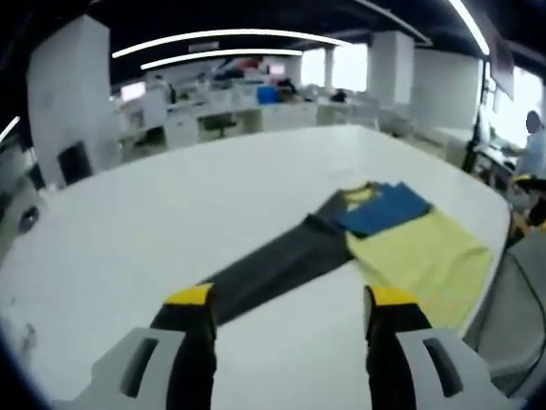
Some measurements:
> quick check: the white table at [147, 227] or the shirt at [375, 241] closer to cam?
Measured from the camera, the closer of the white table at [147, 227] and the shirt at [375, 241] is the shirt.
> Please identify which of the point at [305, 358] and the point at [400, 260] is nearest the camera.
Of the two, the point at [305, 358] and the point at [400, 260], the one nearest the camera is the point at [305, 358].
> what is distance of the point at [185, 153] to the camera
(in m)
Relative to the camera, the point at [185, 153] sits at a depth of 0.868 metres.
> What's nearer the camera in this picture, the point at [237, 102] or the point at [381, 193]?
Of the two, the point at [237, 102] and the point at [381, 193], the one nearest the camera is the point at [381, 193].
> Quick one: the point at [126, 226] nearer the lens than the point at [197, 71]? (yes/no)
Yes
